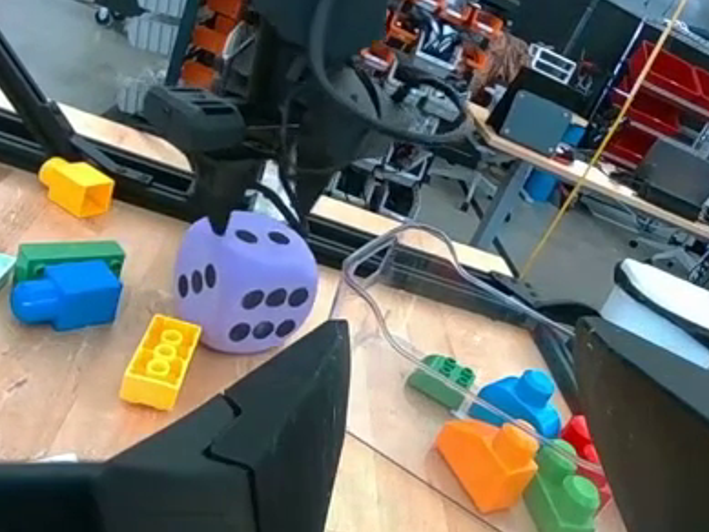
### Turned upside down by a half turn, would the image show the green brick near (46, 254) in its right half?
Yes.

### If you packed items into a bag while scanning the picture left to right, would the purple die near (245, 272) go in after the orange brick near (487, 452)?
No.

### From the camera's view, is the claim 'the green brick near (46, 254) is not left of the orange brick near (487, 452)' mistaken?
Yes.

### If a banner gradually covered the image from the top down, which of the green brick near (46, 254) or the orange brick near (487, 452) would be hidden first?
The green brick.

